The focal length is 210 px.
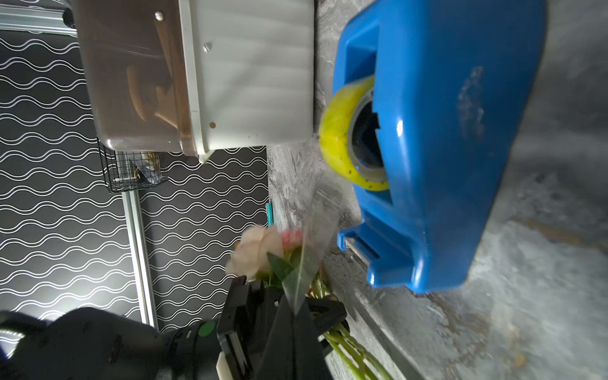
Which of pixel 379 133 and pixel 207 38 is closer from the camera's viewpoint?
pixel 379 133

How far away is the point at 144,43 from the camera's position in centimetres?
18.9

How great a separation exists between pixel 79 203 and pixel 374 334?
30.79 inches

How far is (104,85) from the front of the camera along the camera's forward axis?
0.188 meters

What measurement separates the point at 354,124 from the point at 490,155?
5.0 centimetres

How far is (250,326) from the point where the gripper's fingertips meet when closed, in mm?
114

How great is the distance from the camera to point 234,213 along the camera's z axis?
2.348 feet

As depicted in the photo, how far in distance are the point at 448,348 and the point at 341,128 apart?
11.8 centimetres

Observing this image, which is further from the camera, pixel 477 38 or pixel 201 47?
pixel 201 47

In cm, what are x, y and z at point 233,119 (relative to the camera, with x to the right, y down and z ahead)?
(-6.2, -6.3, 21.7)

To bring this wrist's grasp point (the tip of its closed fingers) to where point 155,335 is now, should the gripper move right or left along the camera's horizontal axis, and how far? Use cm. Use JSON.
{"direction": "left", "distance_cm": 12.5}

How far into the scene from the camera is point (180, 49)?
0.193 m

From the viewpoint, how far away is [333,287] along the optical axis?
0.243 m

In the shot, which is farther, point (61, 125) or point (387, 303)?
point (61, 125)

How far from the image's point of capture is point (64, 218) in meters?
0.584

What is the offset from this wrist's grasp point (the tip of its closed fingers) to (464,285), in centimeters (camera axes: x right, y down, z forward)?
(7.8, -0.8, 0.3)

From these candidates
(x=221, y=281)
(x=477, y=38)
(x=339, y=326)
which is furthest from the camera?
(x=221, y=281)

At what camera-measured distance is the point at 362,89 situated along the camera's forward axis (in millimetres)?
80

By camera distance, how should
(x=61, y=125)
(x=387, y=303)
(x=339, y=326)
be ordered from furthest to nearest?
(x=61, y=125), (x=339, y=326), (x=387, y=303)

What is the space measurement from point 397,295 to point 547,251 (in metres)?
0.087

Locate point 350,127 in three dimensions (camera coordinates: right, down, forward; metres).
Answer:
(0.021, -0.021, 0.081)

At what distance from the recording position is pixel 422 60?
6.3 centimetres

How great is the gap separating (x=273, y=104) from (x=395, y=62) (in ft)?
0.579

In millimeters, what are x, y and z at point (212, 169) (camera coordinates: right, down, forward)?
(-258, -49, 672)

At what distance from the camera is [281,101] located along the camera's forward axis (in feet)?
0.758

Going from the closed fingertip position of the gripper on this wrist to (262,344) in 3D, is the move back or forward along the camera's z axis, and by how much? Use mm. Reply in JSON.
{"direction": "forward", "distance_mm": 70}

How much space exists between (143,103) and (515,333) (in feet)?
0.925
